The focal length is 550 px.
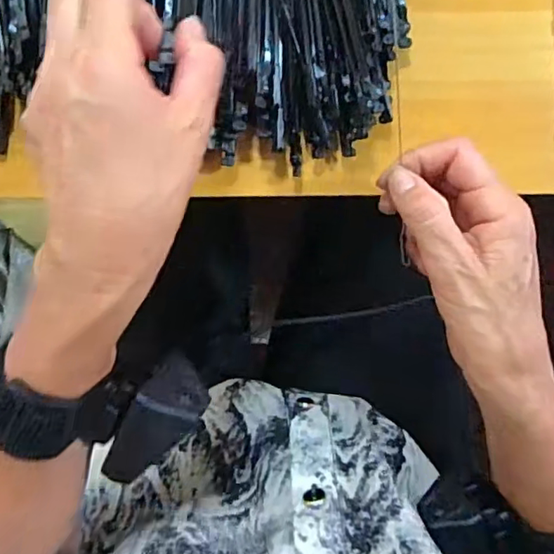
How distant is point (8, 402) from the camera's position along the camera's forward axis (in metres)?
0.25

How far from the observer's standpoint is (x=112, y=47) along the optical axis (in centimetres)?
20.6

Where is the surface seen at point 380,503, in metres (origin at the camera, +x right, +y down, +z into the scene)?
(0.051, 0.105, 0.294)

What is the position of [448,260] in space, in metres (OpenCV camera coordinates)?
(0.080, -0.010, 0.255)

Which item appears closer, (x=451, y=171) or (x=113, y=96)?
(x=113, y=96)

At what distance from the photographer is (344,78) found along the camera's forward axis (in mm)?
306

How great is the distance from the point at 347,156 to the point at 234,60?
0.09 meters

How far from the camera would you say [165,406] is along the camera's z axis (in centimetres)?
26.4

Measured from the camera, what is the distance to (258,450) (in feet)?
1.18

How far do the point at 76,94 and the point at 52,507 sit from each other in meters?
0.21

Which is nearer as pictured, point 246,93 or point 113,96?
point 113,96

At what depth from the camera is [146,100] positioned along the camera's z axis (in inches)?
8.34

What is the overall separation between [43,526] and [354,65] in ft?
0.95

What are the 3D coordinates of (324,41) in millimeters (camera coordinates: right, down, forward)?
(29, -142, 306)

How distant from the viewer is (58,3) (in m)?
0.22

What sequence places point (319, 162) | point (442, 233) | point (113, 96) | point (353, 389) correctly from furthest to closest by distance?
1. point (353, 389)
2. point (319, 162)
3. point (442, 233)
4. point (113, 96)

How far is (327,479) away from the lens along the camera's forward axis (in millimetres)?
319

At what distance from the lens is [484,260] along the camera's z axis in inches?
10.16

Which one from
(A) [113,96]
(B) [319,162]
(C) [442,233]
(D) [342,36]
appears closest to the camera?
(A) [113,96]

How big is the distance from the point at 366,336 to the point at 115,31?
0.33 metres

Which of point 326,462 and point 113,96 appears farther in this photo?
point 326,462

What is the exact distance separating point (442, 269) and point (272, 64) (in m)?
0.15
